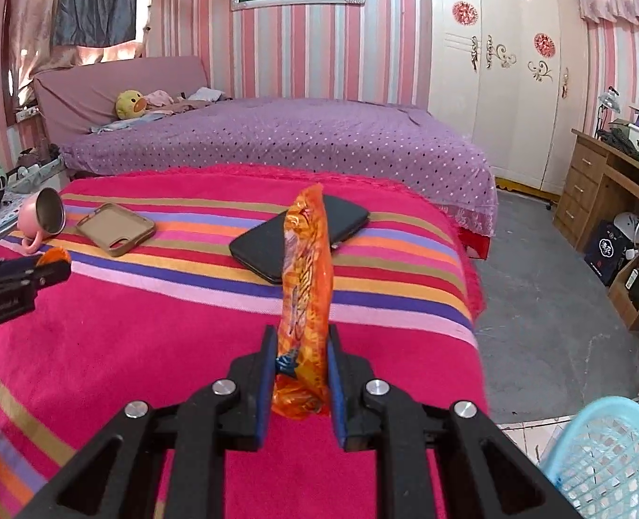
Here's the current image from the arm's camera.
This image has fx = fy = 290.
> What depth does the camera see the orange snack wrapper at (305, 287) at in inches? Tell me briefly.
Roughly 5.1 inches from the viewpoint.
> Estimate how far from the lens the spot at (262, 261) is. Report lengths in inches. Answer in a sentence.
I'd say 10.4 inches.
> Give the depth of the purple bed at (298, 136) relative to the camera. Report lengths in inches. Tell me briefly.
About 37.6 inches.
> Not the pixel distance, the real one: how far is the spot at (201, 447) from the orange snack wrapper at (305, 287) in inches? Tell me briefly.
Roughly 3.4 inches.
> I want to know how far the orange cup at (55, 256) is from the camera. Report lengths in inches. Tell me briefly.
6.4 inches.
